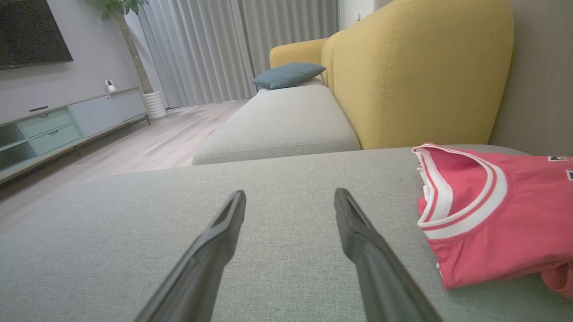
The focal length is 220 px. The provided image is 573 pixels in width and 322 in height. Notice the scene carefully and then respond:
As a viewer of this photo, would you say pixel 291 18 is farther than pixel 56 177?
Yes

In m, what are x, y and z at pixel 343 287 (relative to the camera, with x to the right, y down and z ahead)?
(0.055, 0.105, 0.211)

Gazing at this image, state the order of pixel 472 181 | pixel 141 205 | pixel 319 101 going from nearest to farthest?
pixel 472 181 < pixel 141 205 < pixel 319 101

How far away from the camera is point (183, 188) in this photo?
1.391 feet

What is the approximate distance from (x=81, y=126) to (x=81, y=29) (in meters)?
1.298

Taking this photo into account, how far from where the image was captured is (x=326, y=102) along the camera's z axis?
1033mm

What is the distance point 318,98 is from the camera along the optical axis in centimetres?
111.4

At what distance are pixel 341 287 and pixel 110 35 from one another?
3.960 meters

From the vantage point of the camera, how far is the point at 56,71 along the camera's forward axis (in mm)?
2117

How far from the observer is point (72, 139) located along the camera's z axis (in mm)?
1964

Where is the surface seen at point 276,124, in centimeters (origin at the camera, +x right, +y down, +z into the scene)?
(-3.7, -18.8, 77.4)

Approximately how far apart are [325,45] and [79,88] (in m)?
2.694

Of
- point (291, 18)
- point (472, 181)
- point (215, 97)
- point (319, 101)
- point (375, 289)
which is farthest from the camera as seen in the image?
point (215, 97)

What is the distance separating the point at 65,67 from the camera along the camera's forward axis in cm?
219.4

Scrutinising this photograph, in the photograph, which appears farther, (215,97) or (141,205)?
(215,97)

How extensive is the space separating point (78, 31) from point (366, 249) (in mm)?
3678

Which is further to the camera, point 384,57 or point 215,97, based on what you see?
point 215,97

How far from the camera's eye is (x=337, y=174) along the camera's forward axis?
386 mm

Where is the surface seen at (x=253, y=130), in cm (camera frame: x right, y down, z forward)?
(-11.5, -16.5, 76.0)

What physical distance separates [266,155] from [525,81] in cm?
64.5

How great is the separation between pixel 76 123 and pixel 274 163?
2529 millimetres

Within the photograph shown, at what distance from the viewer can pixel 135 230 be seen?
0.328 meters

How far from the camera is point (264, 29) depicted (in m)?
3.284
